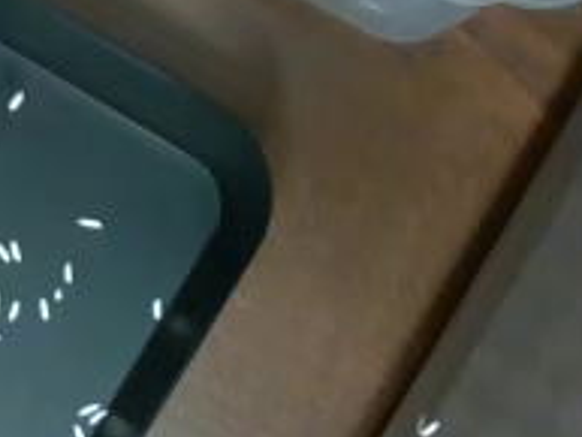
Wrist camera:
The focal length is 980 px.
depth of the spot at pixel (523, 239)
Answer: It's 30 cm away.
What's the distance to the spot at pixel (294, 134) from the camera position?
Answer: 30 cm.
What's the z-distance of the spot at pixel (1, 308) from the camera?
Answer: 28 cm or so.
